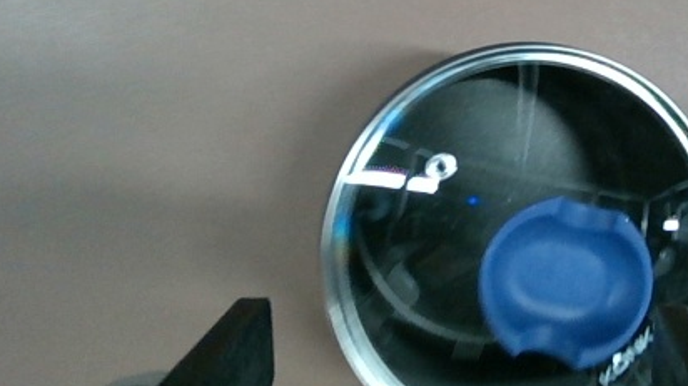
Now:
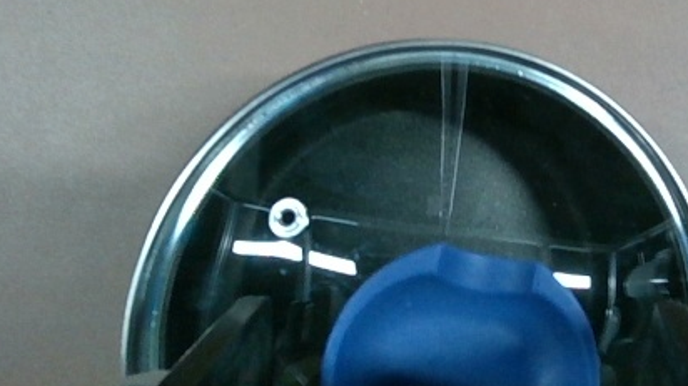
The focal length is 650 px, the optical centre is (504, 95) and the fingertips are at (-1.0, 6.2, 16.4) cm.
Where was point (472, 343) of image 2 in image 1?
[573, 261]
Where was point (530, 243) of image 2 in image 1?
[582, 189]
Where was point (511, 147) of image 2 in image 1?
[571, 114]
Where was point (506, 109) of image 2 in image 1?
[577, 88]
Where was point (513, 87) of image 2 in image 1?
[595, 81]
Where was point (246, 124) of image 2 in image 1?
[406, 98]
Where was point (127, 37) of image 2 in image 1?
[281, 6]
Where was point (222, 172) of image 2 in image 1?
[387, 129]
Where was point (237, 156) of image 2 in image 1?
[399, 120]
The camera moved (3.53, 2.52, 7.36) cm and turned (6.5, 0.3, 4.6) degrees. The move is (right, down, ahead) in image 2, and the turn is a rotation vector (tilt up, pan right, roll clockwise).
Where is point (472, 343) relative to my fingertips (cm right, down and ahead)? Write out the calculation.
Same point in image 1: (573, 261)
Lens distortion: small
Without the rotation = (573, 261) rotated by (-6.5, -0.3, -4.6) degrees = (589, 336)
Shift in x = 589 - 472 = 117 px
Pixels from centre = 589 - 504 = 85 px
Depth = (focal length · move right - pixels from centre · move ahead) / shift = (650 · 3.53 - 85 · 7.36) / 117 = (2294.5 - 625.6) / 117 = 1668.9 / 117 = 14.3 cm
Right of the camera = (x - centre x) · depth / focal length = (472 - 504) · 14.3 / 650 = -0.7 cm
Down from the camera = (y - centre y) · depth / focal length = (343 - 95) · 14.3 / 650 = 5.5 cm
From the fingertips = (right, down, depth) - fingertips = (-0.7, 5.5, 14.3) - (-1.0, 6.2, 16.4) = (0.3, -0.7, -2.1) cm
Would closing now pinch that exact spot? yes
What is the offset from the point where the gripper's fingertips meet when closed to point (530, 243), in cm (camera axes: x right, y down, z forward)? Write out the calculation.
Same point in image 1: (582, 189)
Lens distortion: small
Without the rotation = (582, 189) rotated by (-6.5, -0.3, -4.6) degrees = (591, 259)
Shift in x = 591 - 530 = 61 px
Pixels from centre = 591 - 504 = 87 px
Depth = (focal length · move right - pixels from centre · move ahead) / shift = (650 · 3.53 - 87 · 7.36) / 61 = (2294.5 - 640.32) / 61 = 1654.18 / 61 = 27.1 cm
Right of the camera = (x - centre x) · depth / focal length = (530 - 504) · 27.1 / 650 = 1.1 cm
Down from the camera = (y - centre y) · depth / focal length = (243 - 95) · 27.1 / 650 = 6.2 cm
From the fingertips = (right, down, depth) - fingertips = (1.1, 6.2, 27.1) - (-1.0, 6.2, 16.4) = (2.1, 0.0, 10.7) cm
Would closing now pinch that exact spot? no
